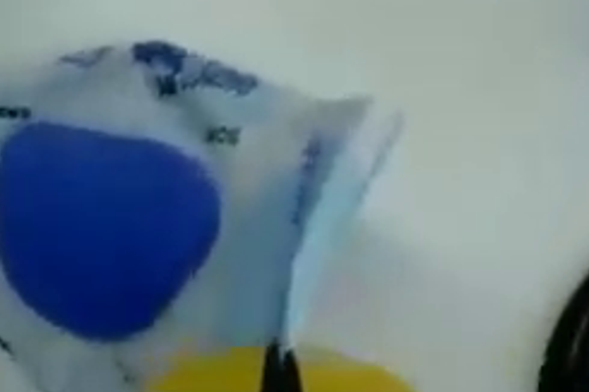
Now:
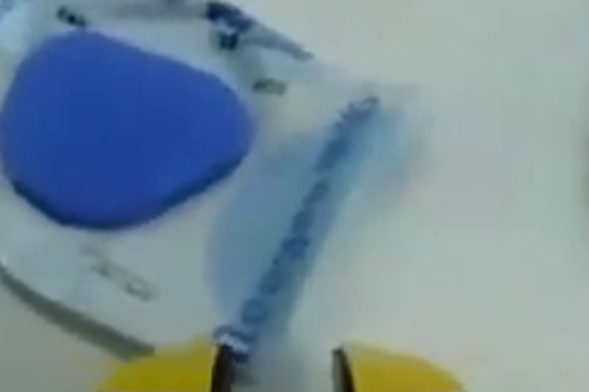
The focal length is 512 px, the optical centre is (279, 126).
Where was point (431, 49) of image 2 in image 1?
[414, 184]
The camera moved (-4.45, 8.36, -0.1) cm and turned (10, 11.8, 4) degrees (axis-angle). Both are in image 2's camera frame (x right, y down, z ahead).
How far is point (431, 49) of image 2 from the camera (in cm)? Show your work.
Same point in image 1: (414, 184)
Lens distortion: small
Without the rotation = (414, 184) rotated by (-10, -11.8, -4) degrees = (315, 268)
Parallax in y = 268 - 49 = 219 px
Pixels from centre = 268 - 126 = 142 px
Depth = (focal length * move down - pixels from centre * move ahead) / parallax = (512 * 8.36 - 142 * (-0.1)) / 219 = (4280.32 - (-14.2)) / 219 = 4294.52 / 219 = 19.6 cm
